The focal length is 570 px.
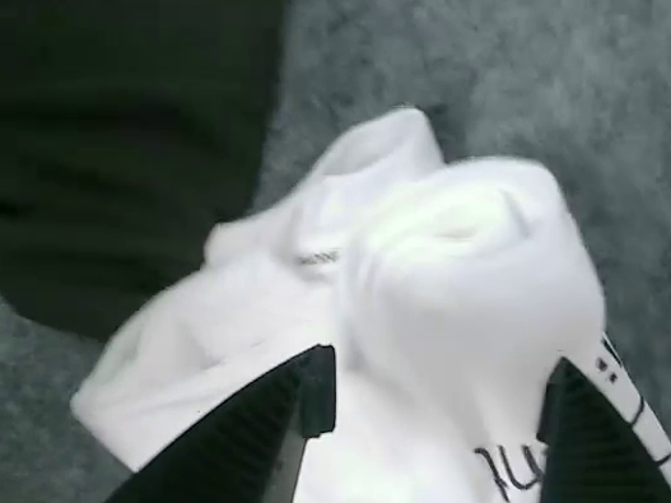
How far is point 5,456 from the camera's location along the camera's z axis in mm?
198

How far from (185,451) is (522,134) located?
0.12m

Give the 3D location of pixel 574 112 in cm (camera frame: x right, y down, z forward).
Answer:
(6.8, -3.9, 16.0)

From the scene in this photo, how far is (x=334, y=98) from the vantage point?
161 millimetres

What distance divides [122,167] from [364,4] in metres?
0.08

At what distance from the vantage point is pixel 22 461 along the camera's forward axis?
0.20m

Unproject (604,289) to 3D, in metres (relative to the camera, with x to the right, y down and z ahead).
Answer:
(0.084, 0.012, 0.175)

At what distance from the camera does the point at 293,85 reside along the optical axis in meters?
0.16

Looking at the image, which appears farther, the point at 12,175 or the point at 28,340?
the point at 28,340

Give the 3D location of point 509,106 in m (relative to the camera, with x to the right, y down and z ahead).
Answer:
(0.049, -0.041, 0.160)

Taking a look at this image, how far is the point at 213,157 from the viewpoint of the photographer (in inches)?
6.35

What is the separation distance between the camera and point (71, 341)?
0.18 metres

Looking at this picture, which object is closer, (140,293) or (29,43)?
(29,43)

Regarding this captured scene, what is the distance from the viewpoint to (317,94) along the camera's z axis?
0.526 ft

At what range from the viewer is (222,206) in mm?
167

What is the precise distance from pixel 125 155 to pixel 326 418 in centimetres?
9.0

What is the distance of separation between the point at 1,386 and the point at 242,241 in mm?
97

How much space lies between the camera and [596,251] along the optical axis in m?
0.17

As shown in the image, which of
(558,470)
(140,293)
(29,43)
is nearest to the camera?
(558,470)

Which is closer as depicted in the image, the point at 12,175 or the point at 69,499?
the point at 12,175

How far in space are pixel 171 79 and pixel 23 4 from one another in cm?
3.6

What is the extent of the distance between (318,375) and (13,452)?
135mm

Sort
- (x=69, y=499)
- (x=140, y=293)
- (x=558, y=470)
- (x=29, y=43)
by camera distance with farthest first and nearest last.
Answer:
1. (x=69, y=499)
2. (x=140, y=293)
3. (x=29, y=43)
4. (x=558, y=470)
